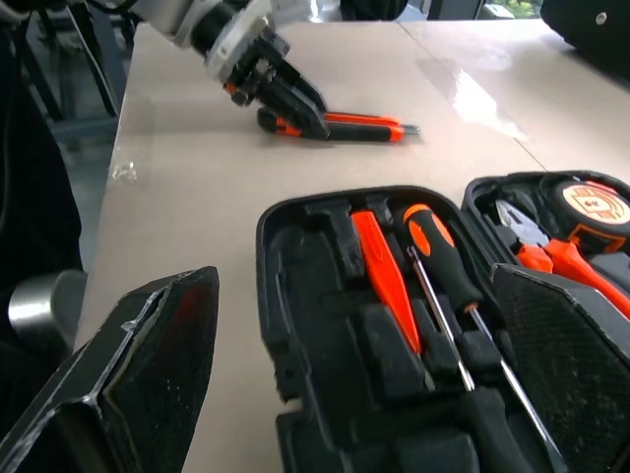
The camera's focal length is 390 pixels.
How much distance separates the camera from the point at (286, 370)? [inches] Round it.
Answer:
7
Say the depth of the point at (389, 95). [inches] Round it.
Answer:
16
What's the distance to the point at (492, 72) from the camera position? [inches] Round it.
Answer:
18
Does the point at (386, 450) or the point at (150, 402) sit farther from the camera?
Answer:
point at (386, 450)
